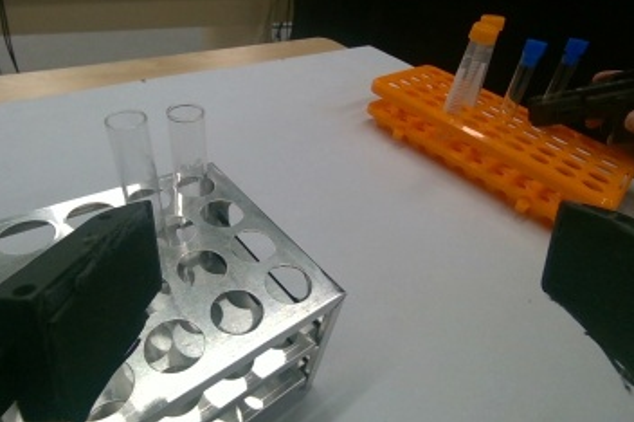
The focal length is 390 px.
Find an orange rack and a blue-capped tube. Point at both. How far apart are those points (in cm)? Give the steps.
Orange rack: pixel (541, 166), depth ≈ 32.6 cm
Blue-capped tube: pixel (575, 45), depth ≈ 34.5 cm
Gap in the image plane ≈ 11.8 cm
Depth gap = 34.5 - 32.6 = 1.9 cm
Distance = sqrt(gap in the image plane^2 + depth gap^2) = sqrt(11.8^2 + 1.9^2) = 12.0 cm
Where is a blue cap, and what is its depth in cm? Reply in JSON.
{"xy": [534, 49], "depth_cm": 32.8}
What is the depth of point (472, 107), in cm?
39.7
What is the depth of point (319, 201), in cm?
31.6
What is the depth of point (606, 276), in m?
0.08
